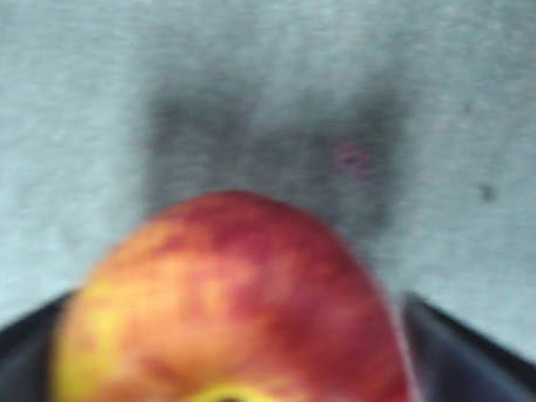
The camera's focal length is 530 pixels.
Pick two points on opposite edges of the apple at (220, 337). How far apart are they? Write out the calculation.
Physical span: about 6.4 cm
Edge pixels: (54, 337), (397, 337)
Apparent span = 397 - 54 = 343 px
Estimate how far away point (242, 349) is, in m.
0.086
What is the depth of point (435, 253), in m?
0.148
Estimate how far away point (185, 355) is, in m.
0.086
